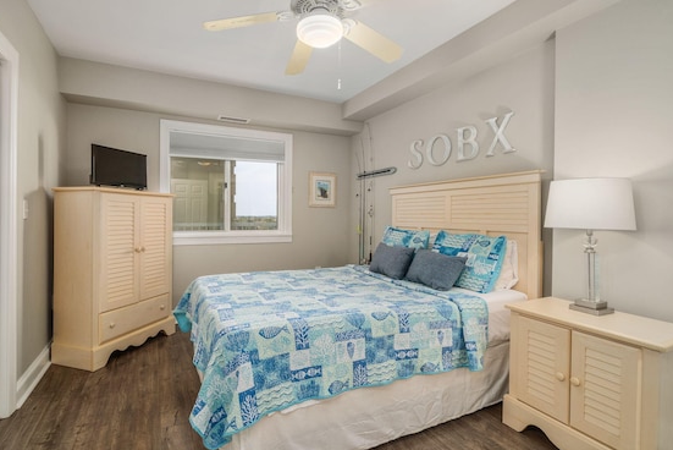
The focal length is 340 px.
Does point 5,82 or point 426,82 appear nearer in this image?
point 5,82

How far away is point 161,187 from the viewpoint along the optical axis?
380cm

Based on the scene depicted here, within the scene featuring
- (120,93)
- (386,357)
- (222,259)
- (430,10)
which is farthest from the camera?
(222,259)

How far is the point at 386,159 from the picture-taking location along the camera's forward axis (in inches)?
167

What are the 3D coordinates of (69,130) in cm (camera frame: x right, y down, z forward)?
(-281, -99, 335)

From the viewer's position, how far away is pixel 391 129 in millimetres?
4144

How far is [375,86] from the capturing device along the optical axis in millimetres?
3835

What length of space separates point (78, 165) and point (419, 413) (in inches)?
152

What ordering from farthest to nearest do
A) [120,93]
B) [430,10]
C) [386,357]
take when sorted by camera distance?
[120,93]
[430,10]
[386,357]

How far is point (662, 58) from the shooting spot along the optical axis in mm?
1945

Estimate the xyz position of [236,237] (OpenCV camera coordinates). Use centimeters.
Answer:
(-129, 16, 424)

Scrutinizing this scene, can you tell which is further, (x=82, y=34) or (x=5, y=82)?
(x=82, y=34)

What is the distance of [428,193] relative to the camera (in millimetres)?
3474

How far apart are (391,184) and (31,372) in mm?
3750

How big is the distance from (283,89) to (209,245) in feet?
6.84

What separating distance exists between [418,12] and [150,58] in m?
2.44

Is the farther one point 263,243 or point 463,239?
point 263,243

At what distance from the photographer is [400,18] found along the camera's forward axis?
2.55 m

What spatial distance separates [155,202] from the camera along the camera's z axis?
3.31 m

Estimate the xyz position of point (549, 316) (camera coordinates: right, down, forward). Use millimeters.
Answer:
(1169, 504, 1959)

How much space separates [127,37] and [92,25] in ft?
0.83

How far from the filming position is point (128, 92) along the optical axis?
130 inches

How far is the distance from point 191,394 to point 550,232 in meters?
2.83
